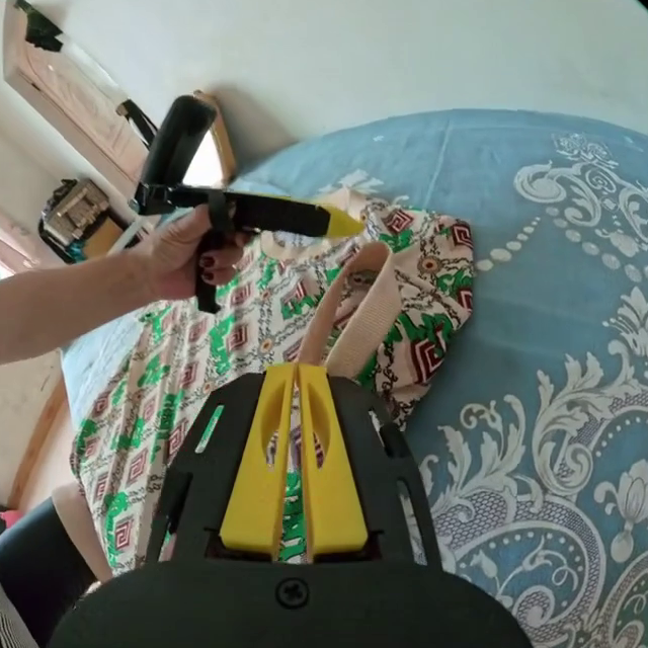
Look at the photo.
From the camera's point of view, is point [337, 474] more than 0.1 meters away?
No.

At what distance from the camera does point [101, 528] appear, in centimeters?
It's 22.0 centimeters away.

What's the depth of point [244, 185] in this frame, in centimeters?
I'd say 75.5 centimeters.

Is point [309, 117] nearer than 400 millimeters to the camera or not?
No.

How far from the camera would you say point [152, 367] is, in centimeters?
39.9 centimeters from the camera.

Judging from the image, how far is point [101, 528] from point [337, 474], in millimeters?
Looks like 380 millimeters.

